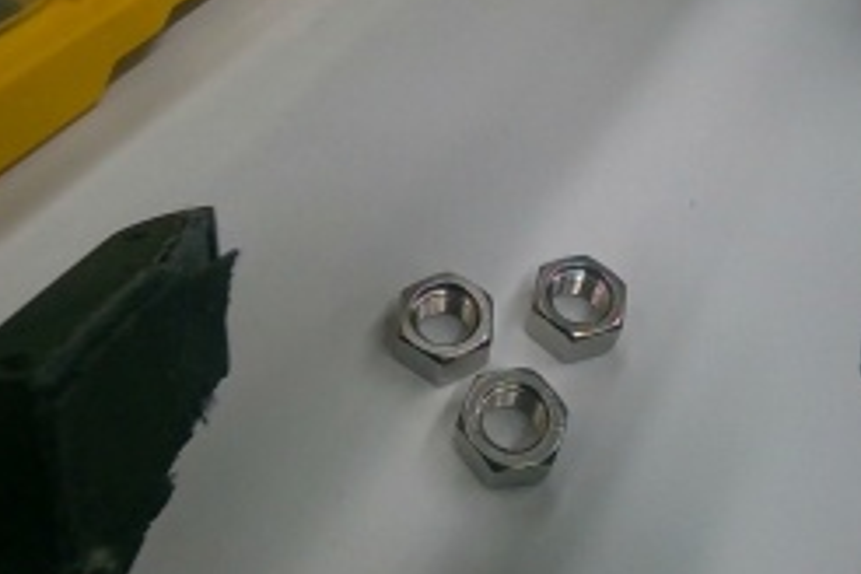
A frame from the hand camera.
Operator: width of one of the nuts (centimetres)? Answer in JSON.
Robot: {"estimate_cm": 2.2}
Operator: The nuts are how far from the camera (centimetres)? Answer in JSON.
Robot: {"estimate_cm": 14.7}
